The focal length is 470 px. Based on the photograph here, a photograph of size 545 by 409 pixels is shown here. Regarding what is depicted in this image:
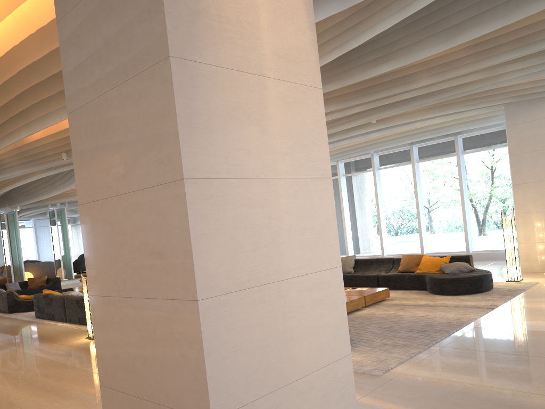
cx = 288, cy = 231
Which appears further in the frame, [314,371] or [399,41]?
[399,41]

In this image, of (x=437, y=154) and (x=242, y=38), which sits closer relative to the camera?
(x=242, y=38)

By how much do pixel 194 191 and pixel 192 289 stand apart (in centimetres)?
51

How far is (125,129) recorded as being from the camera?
2.74 metres

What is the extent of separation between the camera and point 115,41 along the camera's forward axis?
2730 millimetres

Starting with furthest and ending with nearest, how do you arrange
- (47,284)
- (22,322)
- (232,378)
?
1. (47,284)
2. (22,322)
3. (232,378)

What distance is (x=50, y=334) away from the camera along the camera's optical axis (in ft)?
29.5

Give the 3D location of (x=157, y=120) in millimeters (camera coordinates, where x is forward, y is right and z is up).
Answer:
(2512, -700, 591)

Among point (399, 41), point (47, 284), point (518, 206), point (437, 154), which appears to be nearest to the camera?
point (399, 41)

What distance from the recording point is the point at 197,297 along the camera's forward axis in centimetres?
241

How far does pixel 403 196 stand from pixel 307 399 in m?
12.4

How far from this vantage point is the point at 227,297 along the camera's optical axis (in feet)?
8.38

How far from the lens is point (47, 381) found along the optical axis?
5789 millimetres

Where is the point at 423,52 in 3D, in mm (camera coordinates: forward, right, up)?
(6028, 1725, 2282)

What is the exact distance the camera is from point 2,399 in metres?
5.26

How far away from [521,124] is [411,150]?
452 centimetres

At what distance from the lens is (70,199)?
18995 millimetres

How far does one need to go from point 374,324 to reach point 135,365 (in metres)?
4.50

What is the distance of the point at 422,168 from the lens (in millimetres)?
14194

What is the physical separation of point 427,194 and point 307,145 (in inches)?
462

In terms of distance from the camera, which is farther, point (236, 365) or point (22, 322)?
point (22, 322)

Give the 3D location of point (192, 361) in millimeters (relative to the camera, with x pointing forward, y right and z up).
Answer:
(2487, -505, -685)

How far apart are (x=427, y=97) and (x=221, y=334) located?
7.31m
